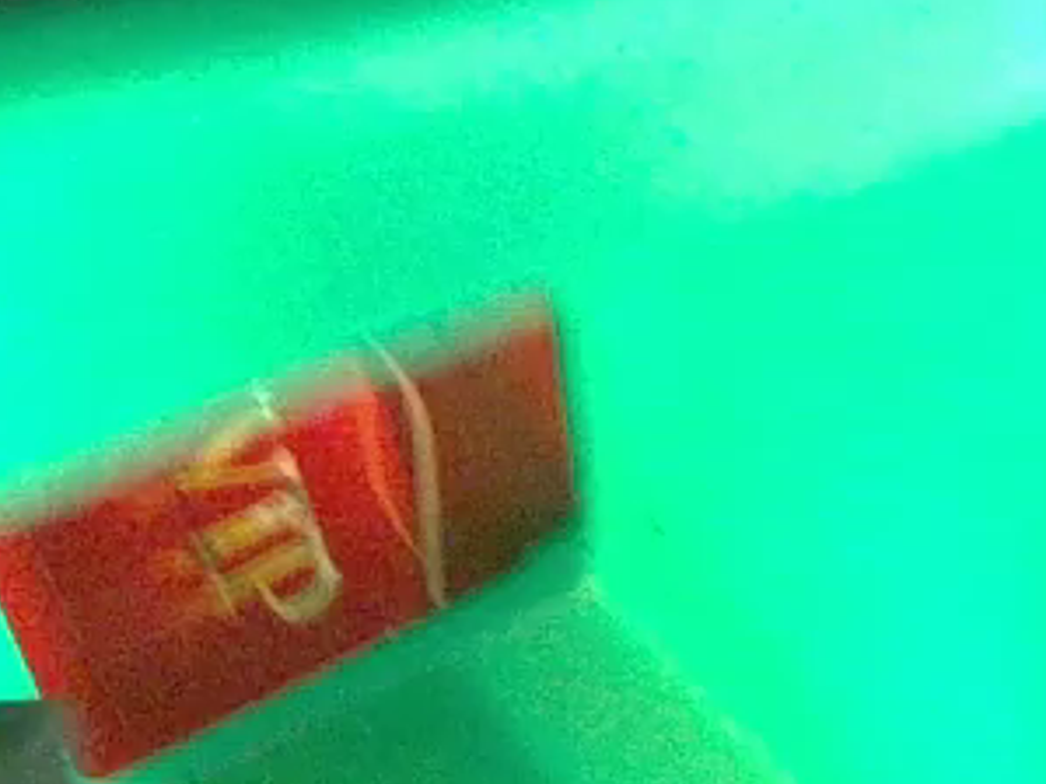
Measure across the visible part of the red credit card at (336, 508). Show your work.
True span ~ 5.8 cm
Edges: (24, 657), (562, 402)
Span in pixels = sqrt((562 - 24)**2 + (657 - 402)**2) = 595 px
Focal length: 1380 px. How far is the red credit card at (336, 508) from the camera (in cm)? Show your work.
Distance = focal length * true span / span in pixels = 1380 * 5.8 / 595 = 13.5 cm
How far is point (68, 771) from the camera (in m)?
0.102
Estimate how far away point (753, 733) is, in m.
0.147
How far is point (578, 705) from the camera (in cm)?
15.4
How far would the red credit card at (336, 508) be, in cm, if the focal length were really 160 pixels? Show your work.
Distance = focal length * true span / span in pixels = 160 * 5.8 / 595 = 1.6 cm
